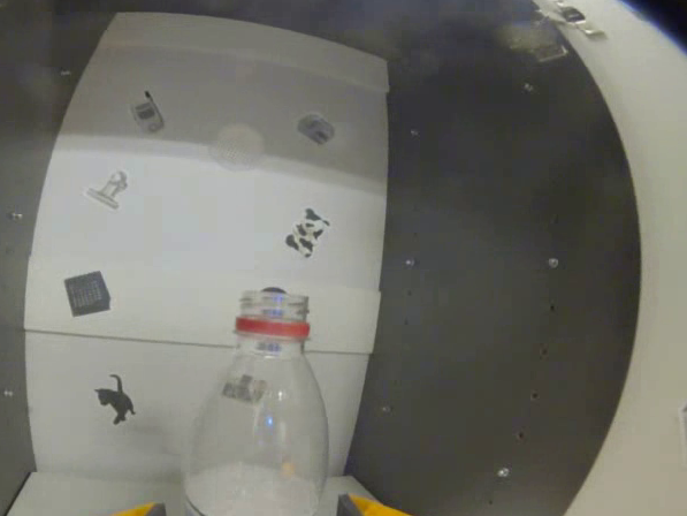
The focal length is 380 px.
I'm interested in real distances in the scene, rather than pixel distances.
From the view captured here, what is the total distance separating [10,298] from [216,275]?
19.6 cm

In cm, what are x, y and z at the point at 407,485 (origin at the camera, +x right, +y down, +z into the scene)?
(7.6, 23.5, 28.4)

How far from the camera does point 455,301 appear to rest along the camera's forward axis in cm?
30.9

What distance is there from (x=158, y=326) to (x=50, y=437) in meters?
0.184

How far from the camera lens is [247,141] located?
0.371 m

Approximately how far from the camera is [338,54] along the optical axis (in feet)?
1.454

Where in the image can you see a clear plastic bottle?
[254, 465]

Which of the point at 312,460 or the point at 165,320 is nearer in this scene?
the point at 312,460

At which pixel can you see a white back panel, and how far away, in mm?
(208, 247), 336 mm

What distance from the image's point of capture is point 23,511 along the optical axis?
0.468 ft

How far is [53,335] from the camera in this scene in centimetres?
25.5

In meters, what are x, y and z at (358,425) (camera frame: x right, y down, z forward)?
(0.026, 0.217, 0.388)

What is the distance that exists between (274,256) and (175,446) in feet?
0.811

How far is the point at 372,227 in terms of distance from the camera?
1.386ft

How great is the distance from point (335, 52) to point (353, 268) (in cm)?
34.3

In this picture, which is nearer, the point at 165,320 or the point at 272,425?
the point at 272,425

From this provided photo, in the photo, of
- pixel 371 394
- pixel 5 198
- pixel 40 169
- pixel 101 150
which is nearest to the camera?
pixel 5 198

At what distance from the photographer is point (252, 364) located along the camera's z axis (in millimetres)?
134

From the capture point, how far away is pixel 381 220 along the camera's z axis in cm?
42.9
